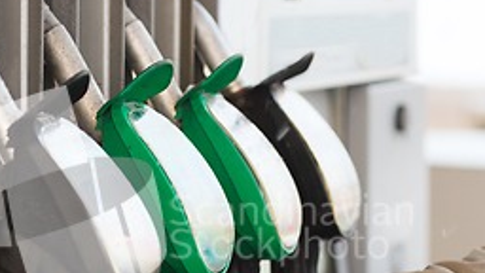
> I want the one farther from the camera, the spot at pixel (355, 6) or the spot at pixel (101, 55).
the spot at pixel (355, 6)
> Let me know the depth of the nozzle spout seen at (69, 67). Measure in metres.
approx. 2.07 m
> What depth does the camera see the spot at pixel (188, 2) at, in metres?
approx. 2.30 m
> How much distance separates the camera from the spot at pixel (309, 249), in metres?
approx. 2.20 m
